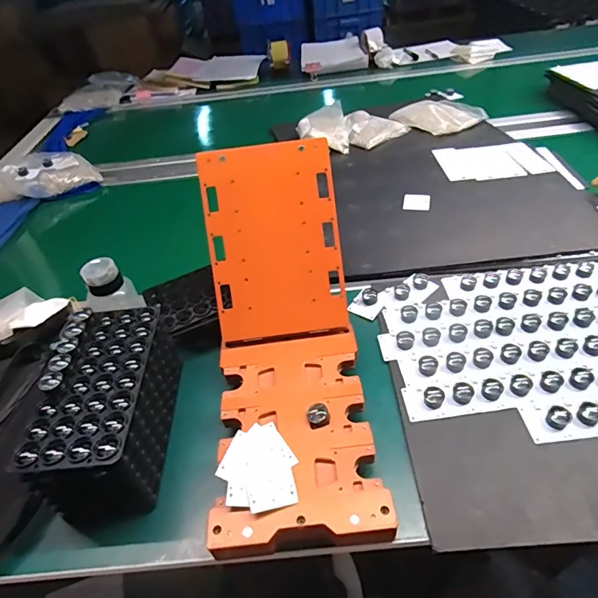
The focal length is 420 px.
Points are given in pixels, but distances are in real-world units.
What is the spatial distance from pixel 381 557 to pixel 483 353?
54.5 centimetres

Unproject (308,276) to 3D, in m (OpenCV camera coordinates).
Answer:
(0.011, -0.027, 0.522)

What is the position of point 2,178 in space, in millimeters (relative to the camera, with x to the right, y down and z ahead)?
(-670, -273, 955)

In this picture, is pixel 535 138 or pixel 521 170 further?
pixel 535 138

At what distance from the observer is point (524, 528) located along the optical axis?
0.390 m

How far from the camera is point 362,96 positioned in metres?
1.452

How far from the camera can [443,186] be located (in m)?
0.795

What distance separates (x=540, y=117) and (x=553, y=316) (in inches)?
28.03

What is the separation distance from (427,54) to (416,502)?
4.951 ft

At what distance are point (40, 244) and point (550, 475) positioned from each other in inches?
41.83

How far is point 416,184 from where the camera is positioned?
808mm

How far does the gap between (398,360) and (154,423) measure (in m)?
0.298

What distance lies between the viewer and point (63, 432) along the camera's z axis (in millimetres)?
388

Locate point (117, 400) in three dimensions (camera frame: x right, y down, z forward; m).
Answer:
(-0.175, 0.098, 0.409)

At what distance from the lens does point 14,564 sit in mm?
407

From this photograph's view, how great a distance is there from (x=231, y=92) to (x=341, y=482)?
4.396 ft

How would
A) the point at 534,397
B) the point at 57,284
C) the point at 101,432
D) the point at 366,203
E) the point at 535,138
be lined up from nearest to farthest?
the point at 101,432 < the point at 534,397 < the point at 366,203 < the point at 535,138 < the point at 57,284

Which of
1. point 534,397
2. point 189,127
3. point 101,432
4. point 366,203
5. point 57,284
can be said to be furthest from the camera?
point 189,127

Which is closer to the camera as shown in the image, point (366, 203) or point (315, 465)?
point (315, 465)

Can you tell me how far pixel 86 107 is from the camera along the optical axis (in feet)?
4.380

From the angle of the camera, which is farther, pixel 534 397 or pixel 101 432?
pixel 534 397

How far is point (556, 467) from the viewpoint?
42.2 centimetres

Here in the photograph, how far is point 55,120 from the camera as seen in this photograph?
1.279 metres
